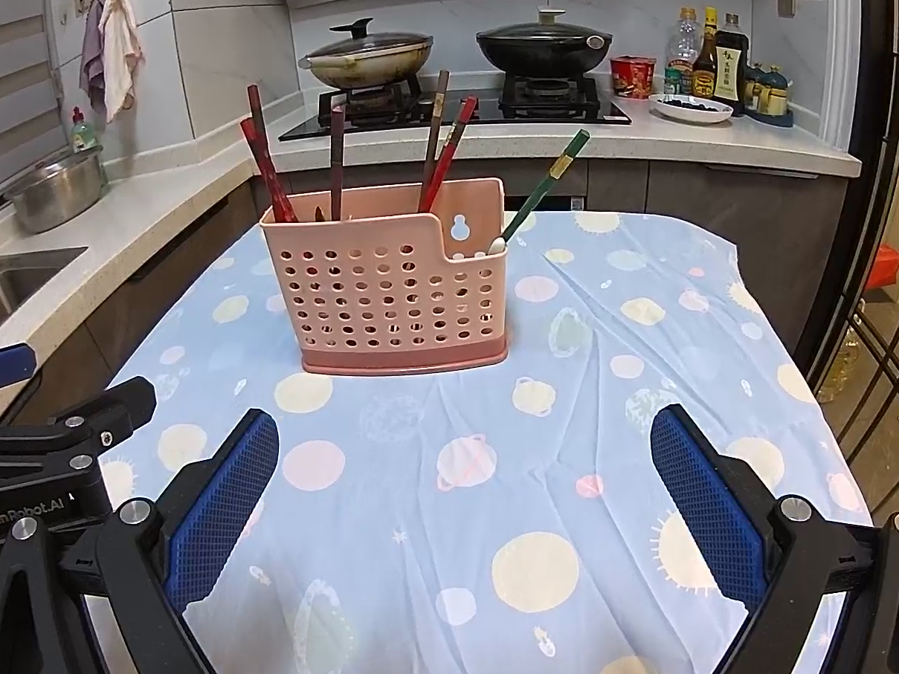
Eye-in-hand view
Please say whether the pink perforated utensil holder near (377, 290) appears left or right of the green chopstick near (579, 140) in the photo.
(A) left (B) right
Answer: A
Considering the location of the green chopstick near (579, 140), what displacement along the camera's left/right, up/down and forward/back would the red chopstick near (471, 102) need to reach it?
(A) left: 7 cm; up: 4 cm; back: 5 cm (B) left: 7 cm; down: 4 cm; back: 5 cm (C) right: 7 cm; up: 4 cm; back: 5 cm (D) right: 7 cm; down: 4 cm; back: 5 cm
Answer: D
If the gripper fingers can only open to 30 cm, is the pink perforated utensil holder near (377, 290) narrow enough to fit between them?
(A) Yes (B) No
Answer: A
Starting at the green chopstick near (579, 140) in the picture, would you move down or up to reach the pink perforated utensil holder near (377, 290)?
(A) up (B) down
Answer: B
